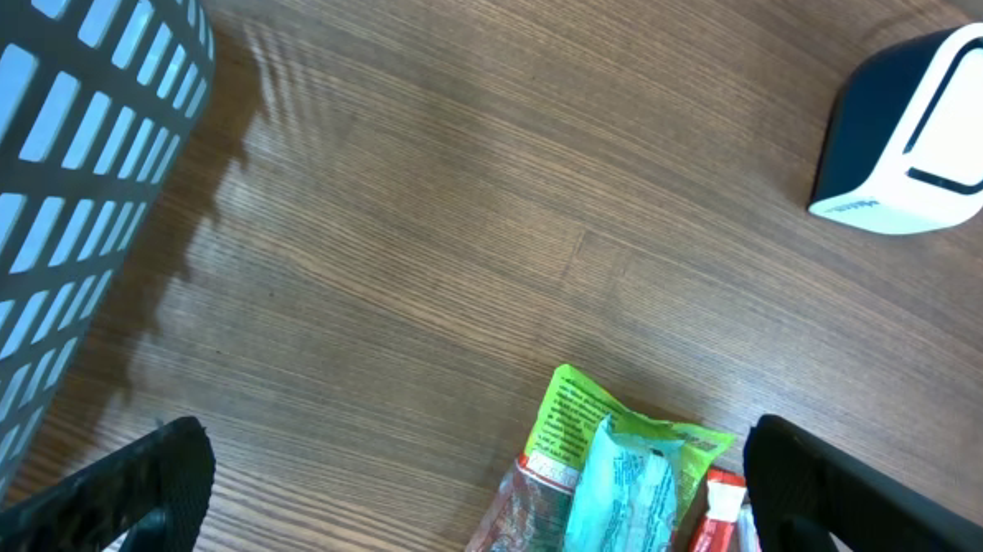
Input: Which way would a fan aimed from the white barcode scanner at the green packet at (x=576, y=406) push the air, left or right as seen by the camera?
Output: left
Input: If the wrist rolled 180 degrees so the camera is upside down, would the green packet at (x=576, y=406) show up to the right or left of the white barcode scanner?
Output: right
